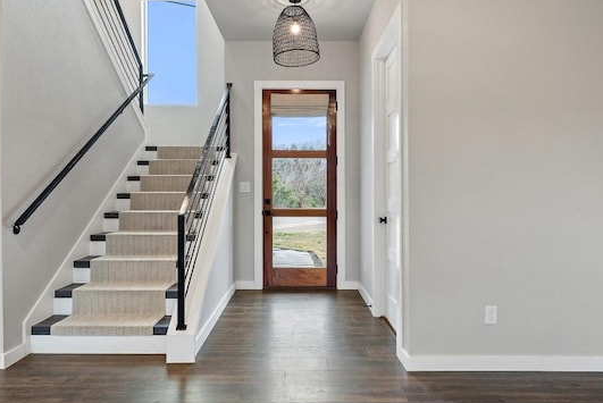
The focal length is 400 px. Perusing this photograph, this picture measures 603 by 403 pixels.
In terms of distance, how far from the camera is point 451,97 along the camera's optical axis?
257 cm

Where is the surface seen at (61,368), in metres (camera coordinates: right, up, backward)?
(-1.54, -1.07, -2.61)

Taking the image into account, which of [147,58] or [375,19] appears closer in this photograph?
[375,19]

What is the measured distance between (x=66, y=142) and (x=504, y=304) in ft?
11.4

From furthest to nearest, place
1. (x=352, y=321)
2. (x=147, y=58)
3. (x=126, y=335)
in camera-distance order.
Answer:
(x=147, y=58) → (x=352, y=321) → (x=126, y=335)

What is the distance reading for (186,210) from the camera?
9.26 ft

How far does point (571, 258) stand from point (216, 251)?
2690 mm

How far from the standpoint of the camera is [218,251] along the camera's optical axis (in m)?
3.76

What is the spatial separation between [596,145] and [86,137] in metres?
3.94

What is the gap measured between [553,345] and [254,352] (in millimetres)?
1957

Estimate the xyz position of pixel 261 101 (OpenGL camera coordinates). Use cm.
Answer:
(-47, 117, -470)

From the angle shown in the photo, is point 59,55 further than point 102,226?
No

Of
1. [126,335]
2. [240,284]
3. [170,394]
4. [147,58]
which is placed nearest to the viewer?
[170,394]

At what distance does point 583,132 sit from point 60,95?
3798 mm

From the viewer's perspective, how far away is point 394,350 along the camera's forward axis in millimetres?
2903

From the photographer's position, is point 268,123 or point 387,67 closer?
point 387,67

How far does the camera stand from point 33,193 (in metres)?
2.89

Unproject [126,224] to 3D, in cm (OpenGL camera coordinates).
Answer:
(-168, -22, -386)

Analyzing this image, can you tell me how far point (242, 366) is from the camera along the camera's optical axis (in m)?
2.63

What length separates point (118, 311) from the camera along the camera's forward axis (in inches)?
121

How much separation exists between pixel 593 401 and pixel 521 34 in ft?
7.17

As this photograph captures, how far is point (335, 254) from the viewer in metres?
4.80

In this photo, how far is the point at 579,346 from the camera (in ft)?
8.55
